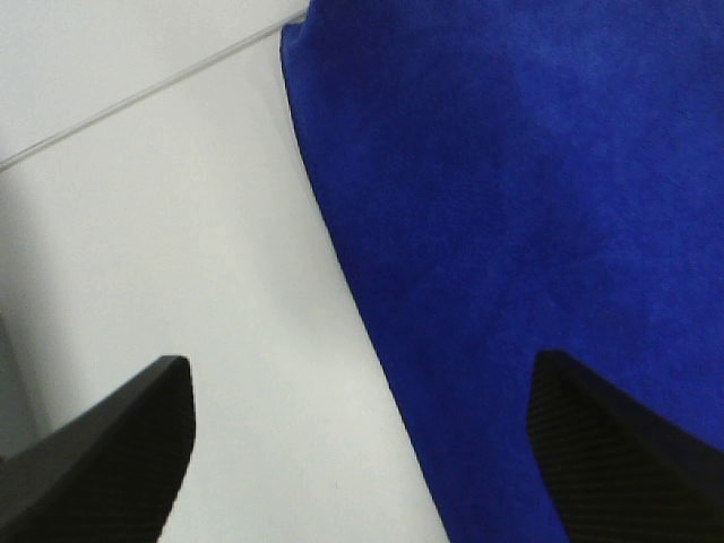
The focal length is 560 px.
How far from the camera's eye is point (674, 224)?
25.7 centimetres

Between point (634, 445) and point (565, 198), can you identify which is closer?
point (634, 445)

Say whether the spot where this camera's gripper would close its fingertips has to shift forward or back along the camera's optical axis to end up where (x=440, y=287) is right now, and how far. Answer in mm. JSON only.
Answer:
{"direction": "forward", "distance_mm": 147}

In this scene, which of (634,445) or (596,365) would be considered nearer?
(634,445)

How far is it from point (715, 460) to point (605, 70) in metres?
0.227

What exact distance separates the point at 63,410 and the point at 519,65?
28.2 cm

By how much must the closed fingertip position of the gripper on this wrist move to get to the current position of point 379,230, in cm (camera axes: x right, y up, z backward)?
(1.0, 4.0, -15.0)

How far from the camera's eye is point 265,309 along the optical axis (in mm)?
277

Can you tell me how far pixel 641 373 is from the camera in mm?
258

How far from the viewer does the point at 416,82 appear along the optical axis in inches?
10.63

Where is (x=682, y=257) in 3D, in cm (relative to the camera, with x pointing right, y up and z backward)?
(14.7, -0.5, -25.7)

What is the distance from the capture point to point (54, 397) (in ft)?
0.934

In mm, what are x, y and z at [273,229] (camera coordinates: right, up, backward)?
(-43, 9, -278)

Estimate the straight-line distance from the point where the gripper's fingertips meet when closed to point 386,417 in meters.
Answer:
0.158

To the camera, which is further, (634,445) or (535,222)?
(535,222)

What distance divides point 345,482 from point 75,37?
26.2cm

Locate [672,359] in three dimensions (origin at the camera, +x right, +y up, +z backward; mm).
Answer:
(142, -51, -256)

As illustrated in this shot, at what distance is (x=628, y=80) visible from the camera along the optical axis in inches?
10.32

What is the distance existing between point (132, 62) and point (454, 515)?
0.894 ft

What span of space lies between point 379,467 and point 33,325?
7.43 inches

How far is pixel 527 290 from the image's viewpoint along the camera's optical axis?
0.867 feet

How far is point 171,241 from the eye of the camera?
11.11 inches

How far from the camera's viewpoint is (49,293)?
0.287 metres

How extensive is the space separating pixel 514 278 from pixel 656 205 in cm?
7.2

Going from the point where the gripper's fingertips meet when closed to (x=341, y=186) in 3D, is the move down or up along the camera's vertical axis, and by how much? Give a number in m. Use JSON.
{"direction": "up", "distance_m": 0.061}
